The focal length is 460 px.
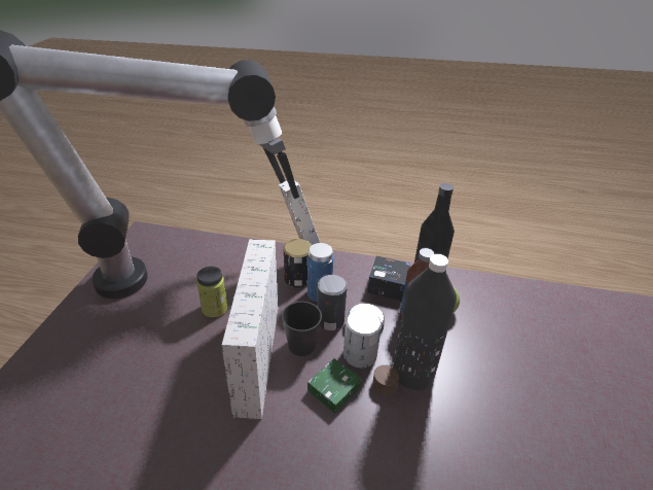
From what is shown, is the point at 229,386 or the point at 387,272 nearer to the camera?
the point at 229,386

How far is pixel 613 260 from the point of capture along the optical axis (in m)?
2.36

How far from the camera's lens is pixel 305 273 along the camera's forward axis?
1156 mm

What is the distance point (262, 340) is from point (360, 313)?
0.23 metres

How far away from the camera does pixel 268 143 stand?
1026 mm

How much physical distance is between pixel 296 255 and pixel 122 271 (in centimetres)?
44.1

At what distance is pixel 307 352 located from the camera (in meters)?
1.01

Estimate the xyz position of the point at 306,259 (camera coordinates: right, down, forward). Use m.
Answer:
(-0.050, 0.037, 1.131)

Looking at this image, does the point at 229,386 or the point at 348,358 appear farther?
the point at 348,358

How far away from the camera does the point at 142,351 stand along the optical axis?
3.295 feet

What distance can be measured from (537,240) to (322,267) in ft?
5.88

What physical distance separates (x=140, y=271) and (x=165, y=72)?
1.716 ft

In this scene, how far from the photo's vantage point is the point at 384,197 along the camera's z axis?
276.4cm

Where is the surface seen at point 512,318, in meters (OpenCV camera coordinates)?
(0.442, 0.174, 1.132)

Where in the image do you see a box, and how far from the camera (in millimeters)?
(334, 385), 928 millimeters

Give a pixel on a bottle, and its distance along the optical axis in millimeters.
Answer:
(425, 325), 847 millimeters

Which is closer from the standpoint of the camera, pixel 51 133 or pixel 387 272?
pixel 51 133

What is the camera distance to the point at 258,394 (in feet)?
2.77

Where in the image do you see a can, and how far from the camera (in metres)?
(296, 263), 1.126 metres

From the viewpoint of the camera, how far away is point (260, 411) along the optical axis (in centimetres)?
87.7
